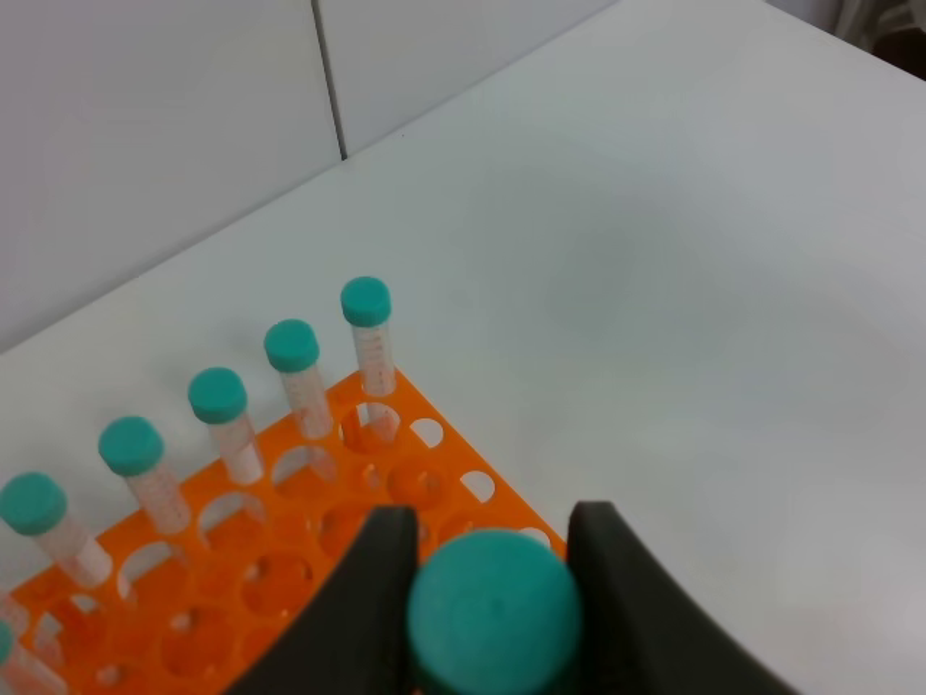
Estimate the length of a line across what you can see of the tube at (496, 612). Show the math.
Real span ≈ 2.0 cm
Edge pixels: (407, 612), (580, 612)
Span in pixels = 580 − 407 = 173 px
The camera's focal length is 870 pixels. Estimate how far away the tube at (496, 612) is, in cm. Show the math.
Distance from the camera = focal length × real span ÷ span in pixels = 870 × 2.0 ÷ 173 = 10.1 cm
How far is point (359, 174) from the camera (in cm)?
60.4
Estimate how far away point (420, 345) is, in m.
0.510
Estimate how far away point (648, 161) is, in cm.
61.2
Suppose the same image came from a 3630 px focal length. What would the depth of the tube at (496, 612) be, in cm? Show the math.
Distance from the camera = focal length × real span ÷ span in pixels = 3630 × 2.0 ÷ 173 = 42.0 cm
